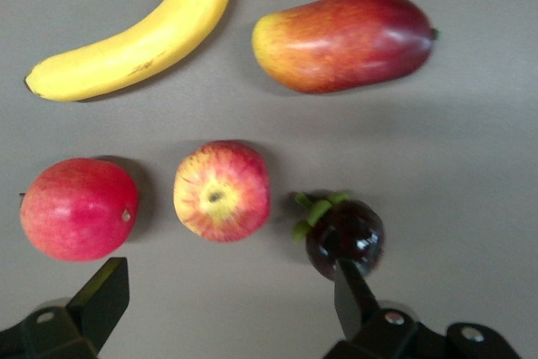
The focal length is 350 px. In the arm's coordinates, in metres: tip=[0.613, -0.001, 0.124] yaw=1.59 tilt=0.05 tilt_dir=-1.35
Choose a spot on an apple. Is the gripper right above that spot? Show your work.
Apple: pixel (221, 190)
Spot straight below the gripper: (243, 229)
Error right in the picture ≈ -0.013 m
Error up in the picture ≈ 0.026 m
Picture right, in the arm's axes = (cos(yaw), sin(yaw)) = (cos(1.59), sin(1.59)) = (-0.019, 1.000)
Picture up, in the arm's axes = (-sin(yaw), cos(yaw)) = (-1.000, -0.019)
Move = error right × picture right + error up × picture up = -0.013 × (-0.019, 1.000) + 0.026 × (-1.000, -0.019) = (-0.026, -0.013) m
New position = tip + move = (0.613, -0.001) + (-0.026, -0.013) = (0.587, -0.014) m
Distance to move = √((-0.026)² + (-0.013)²) = 0.029 m
Lined up (within 0.02 m)? 0.029 ≥ 0.02, so no
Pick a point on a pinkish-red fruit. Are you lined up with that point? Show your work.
Pinkish-red fruit: pixel (79, 209)
Spot straight below the gripper: (243, 229)
Error right in the picture ≈ -0.108 m
Error up in the picture ≈ 0.015 m
Picture right, in the arm's axes = (cos(yaw), sin(yaw)) = (cos(1.59), sin(1.59)) = (-0.019, 1.000)
Picture up, in the arm's axes = (-sin(yaw), cos(yaw)) = (-1.000, -0.019)
Move = error right × picture right + error up × picture up = -0.108 × (-0.019, 1.000) + 0.015 × (-1.000, -0.019) = (-0.013, -0.108) m
New position = tip + move = (0.613, -0.001) + (-0.013, -0.108) = (0.600, -0.109) m
Distance to move = √((-0.013)² + (-0.108)²) = 0.109 m
Lined up (within 0.02 m)? 0.109 ≥ 0.02, so no
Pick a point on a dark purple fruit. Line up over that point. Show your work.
Dark purple fruit: pixel (346, 237)
Spot straight below the gripper: (243, 229)
Error right in the picture ≈ 0.071 m
Error up in the picture ≈ -0.010 m
Picture right, in the arm's axes = (cos(yaw), sin(yaw)) = (cos(1.59), sin(1.59)) = (-0.019, 1.000)
Picture up, in the arm's axes = (-sin(yaw), cos(yaw)) = (-1.000, -0.019)
Move = error right × picture right + error up × picture up = 0.071 × (-0.019, 1.000) + (-0.010) × (-1.000, -0.019) = (0.009, 0.071) m
New position = tip + move = (0.613, -0.001) + (0.009, 0.071) = (0.622, 0.070) m
Distance to move = √(0.009² + 0.071²) = 0.072 m
Lined up before moving (within 0.02 m)? 0.072 ≥ 0.02, so no
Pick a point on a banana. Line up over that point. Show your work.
Banana: pixel (142, 33)
Spot straight below the gripper: (243, 229)
Error right in the picture ≈ -0.068 m
Error up in the picture ≈ 0.133 m
Picture right, in the arm's axes = (cos(yaw), sin(yaw)) = (cos(1.59), sin(1.59)) = (-0.019, 1.000)
Picture up, in the arm's axes = (-sin(yaw), cos(yaw)) = (-1.000, -0.019)
Move = error right × picture right + error up × picture up = -0.068 × (-0.019, 1.000) + 0.133 × (-1.000, -0.019) = (-0.132, -0.071) m
New position = tip + move = (0.613, -0.001) + (-0.132, -0.071) = (0.481, -0.072) m
Distance to move = √((-0.132)² + (-0.071)²) = 0.150 m
Lined up before moving (within 0.02 m)? 0.150 ≥ 0.02, so no
